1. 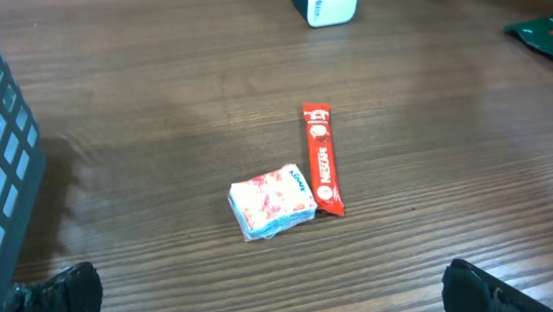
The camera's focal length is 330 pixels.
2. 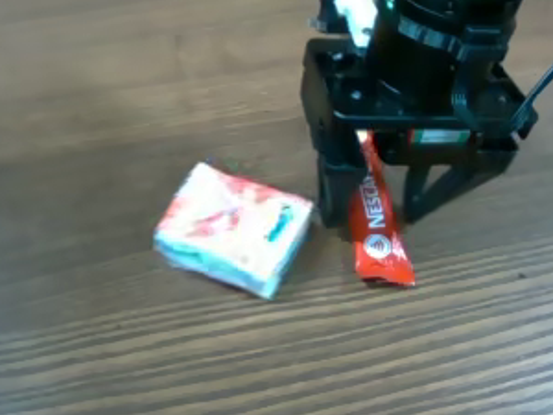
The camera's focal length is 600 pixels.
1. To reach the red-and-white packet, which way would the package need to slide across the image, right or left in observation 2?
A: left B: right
B
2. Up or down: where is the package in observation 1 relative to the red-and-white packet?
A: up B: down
B
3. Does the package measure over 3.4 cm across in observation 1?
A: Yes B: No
A
